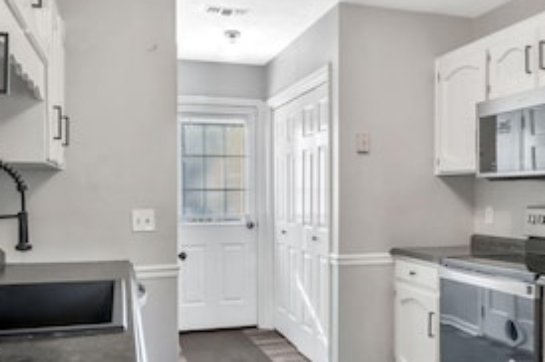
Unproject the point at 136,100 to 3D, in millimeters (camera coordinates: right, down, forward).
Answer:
(-700, -415, 3255)

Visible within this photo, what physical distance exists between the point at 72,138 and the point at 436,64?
85.7 inches

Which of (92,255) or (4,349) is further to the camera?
(92,255)

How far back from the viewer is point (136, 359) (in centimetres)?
121

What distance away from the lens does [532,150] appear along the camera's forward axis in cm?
279

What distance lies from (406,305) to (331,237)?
2.01 feet

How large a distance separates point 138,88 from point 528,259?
2.16 m

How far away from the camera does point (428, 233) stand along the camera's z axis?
12.2 feet

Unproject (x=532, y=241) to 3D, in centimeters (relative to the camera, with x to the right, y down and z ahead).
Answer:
(140, 33, 314)

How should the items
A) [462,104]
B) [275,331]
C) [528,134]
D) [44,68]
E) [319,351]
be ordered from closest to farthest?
[44,68]
[528,134]
[462,104]
[319,351]
[275,331]

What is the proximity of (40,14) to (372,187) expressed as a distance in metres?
2.11

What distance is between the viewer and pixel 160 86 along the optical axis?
3284 mm

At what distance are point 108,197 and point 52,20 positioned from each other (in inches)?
37.3

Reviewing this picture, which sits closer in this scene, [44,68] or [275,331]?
[44,68]

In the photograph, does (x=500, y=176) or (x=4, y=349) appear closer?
(x=4, y=349)

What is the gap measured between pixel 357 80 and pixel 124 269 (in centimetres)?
181

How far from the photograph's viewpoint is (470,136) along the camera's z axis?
11.1 ft

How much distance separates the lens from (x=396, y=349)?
3.61m

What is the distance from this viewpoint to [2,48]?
4.72ft

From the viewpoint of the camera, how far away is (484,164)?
3.16m

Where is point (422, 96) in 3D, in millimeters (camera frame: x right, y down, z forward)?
(952, -525, 3751)

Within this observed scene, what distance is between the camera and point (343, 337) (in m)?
3.58

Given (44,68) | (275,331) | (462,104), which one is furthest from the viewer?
(275,331)
